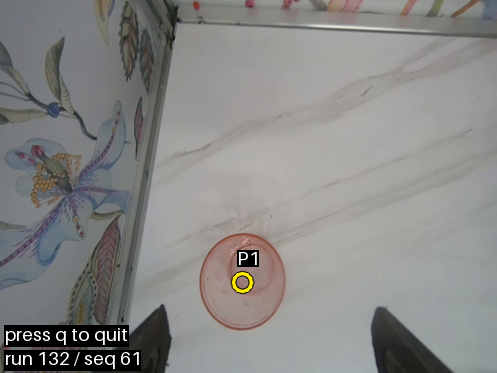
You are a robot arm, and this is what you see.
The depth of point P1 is twenty-eight centimetres.
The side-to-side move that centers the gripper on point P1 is three centimetres to the left.
